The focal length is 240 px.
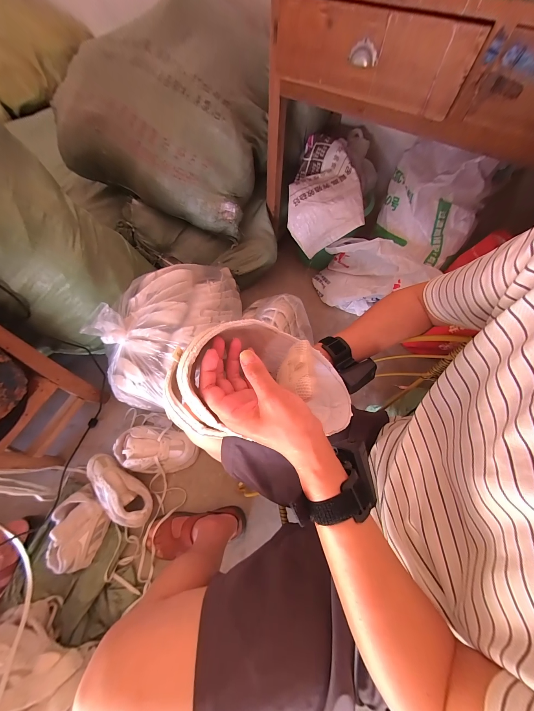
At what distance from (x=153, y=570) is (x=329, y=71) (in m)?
1.386

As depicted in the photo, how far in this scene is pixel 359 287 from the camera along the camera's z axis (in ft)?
3.160

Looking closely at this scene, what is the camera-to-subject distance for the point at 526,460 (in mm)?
187

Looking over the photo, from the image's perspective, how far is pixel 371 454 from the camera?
0.379 m

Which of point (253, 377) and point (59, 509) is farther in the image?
point (59, 509)

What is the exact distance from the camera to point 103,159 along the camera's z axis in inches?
31.04

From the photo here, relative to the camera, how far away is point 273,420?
0.217 meters

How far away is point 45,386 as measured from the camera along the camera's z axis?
2.113 ft

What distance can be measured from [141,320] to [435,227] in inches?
38.63

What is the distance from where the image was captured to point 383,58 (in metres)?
0.473

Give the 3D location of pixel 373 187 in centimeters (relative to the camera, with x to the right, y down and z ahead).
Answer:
(44.6, -70.3, 100.1)

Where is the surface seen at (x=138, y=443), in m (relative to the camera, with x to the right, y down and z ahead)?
(-0.387, 0.264, 0.722)

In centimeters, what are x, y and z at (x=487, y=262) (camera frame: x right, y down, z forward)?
(26.4, -11.1, 28.7)

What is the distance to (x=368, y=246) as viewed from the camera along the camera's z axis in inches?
33.77

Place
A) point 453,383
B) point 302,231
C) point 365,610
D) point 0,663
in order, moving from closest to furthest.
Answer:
point 365,610 → point 453,383 → point 0,663 → point 302,231

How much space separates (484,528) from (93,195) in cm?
154.5

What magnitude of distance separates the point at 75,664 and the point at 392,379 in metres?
1.101

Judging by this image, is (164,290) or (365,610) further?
(164,290)

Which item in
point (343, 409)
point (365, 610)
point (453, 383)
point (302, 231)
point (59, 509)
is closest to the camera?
point (365, 610)

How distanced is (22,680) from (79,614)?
15.1 cm

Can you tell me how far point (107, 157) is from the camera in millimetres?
774

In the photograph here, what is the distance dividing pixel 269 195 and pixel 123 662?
4.062 feet

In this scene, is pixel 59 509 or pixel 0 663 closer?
pixel 0 663
